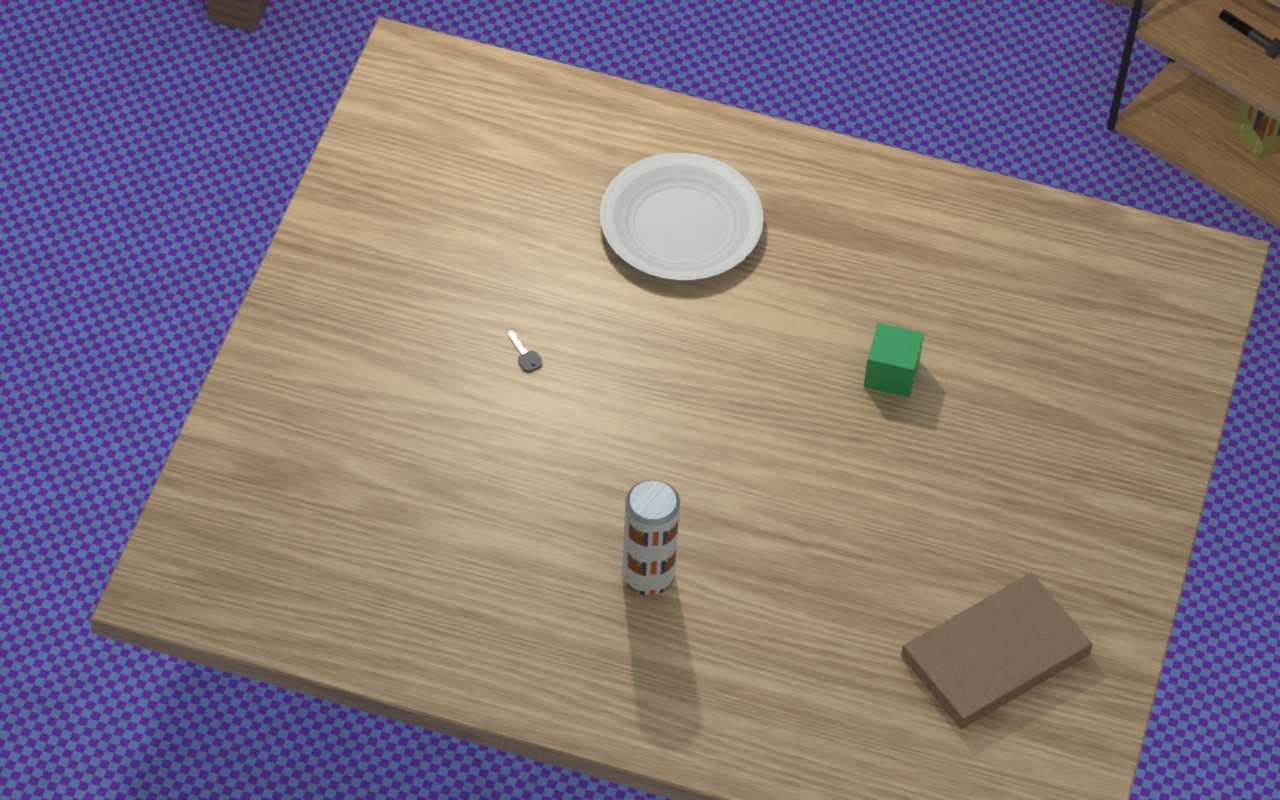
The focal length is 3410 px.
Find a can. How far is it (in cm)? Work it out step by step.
Location: (650, 537)
Edge pixels: (624, 536), (677, 539)
Size in the image = √((677 − 624)² + (539 − 536)²) = 53 px
Actual size ≈ 5.1 cm
Distance from the camera = focal length × actual size / size in the image = 3410 × 5.1 / 53 = 328.1 cm
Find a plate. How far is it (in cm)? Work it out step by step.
Location: (681, 216)
Edge pixels: (600, 216), (762, 216)
Size in the image = 762 − 600 = 162 px
Actual size ≈ 17.3 cm
Distance from the camera = focal length × actual size / size in the image = 3410 × 17.3 / 162 = 364.2 cm
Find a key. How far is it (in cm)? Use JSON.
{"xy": [526, 356], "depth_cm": 354.5}
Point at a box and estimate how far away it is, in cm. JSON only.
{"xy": [996, 650], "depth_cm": 332.9}
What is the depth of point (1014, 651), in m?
3.33
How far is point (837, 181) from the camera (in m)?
3.70
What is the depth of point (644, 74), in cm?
502.1
